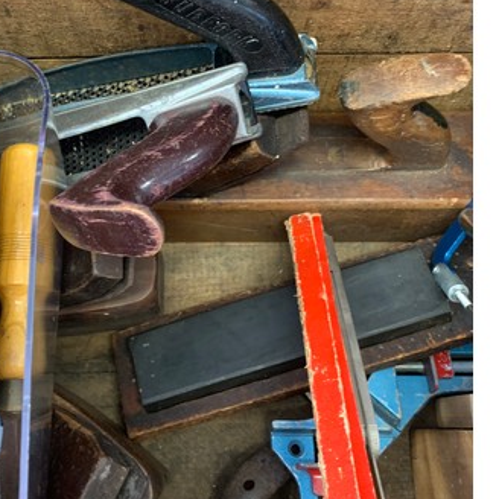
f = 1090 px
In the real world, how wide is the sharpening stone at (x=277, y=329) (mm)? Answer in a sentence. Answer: The physical width of the sharpening stone at (x=277, y=329) comes out to 51 mm.
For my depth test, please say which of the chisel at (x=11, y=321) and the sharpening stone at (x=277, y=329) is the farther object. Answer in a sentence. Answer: As for the chisel at (x=11, y=321) and the sharpening stone at (x=277, y=329), the farther away is the sharpening stone.
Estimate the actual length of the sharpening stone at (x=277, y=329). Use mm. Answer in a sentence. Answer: At full length, the sharpening stone at (x=277, y=329) measures close to 198 mm.
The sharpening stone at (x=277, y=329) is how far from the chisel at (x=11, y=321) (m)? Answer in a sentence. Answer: The straight-line distance between the chisel at (x=11, y=321) and the sharpening stone at (x=277, y=329) is 0.204 m.
